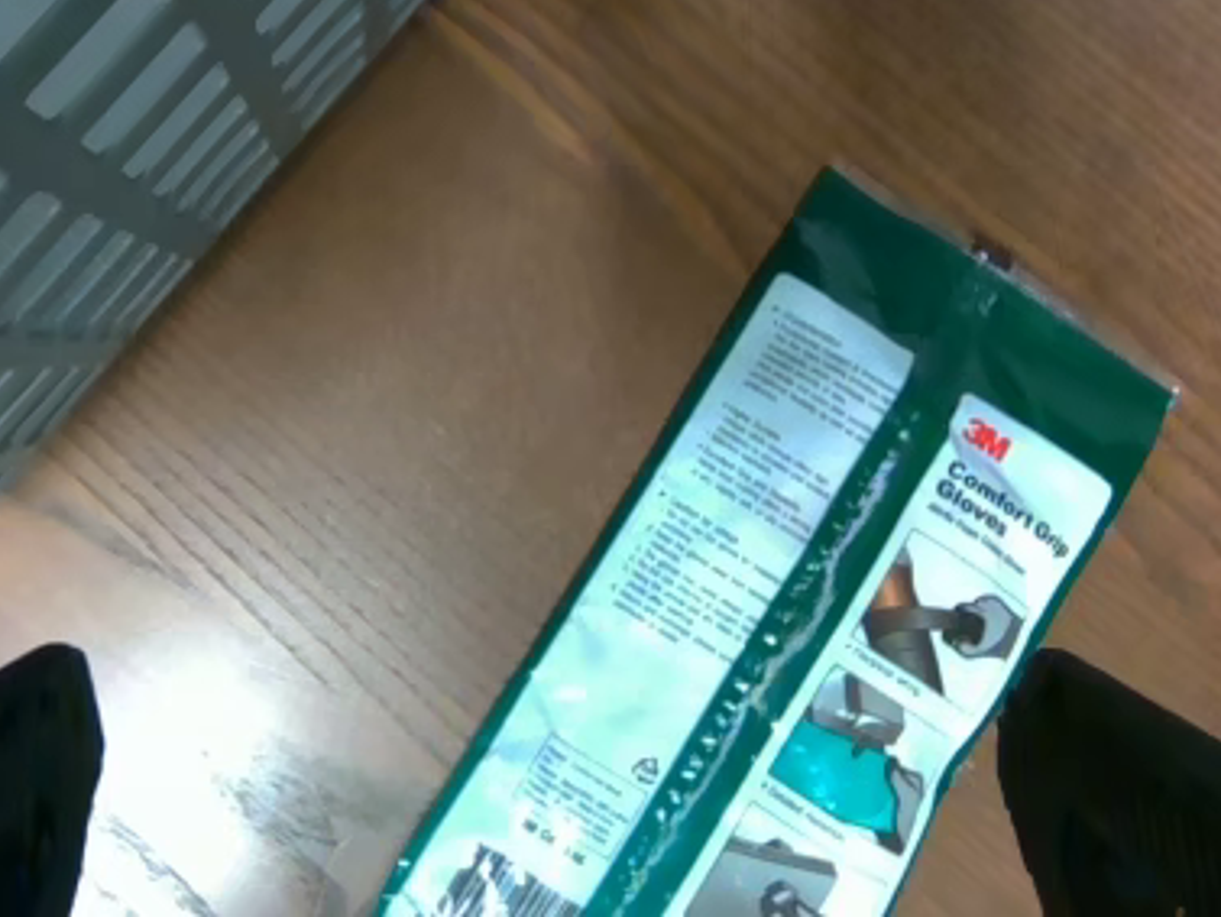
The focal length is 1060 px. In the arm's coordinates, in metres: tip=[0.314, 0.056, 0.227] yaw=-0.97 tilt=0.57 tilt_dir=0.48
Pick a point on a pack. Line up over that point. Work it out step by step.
Pack: pixel (876, 494)
Where the gripper would land: (479, 526)
Offset right in the picture ≈ 0.124 m
Offset up in the picture ≈ 0.011 m
Picture right, in the arm's axes = (cos(yaw), sin(yaw)) = (cos(-0.97), sin(-0.97)) = (0.565, -0.825)
Picture up, in the arm's axes = (-sin(yaw), cos(yaw)) = (0.825, 0.565)
Move = offset right × picture right + offset up × picture up = 0.124 × (0.565, -0.825) + 0.011 × (0.825, 0.565) = (0.079, -0.096) m
Target = tip + move = (0.314, 0.056) + (0.079, -0.096) = (0.393, -0.040) m
Distance to move = √(0.079² + (-0.096)²) = 0.124 m
Lined up before the move (within 0.02 m)? 0.124 ≥ 0.02, so no
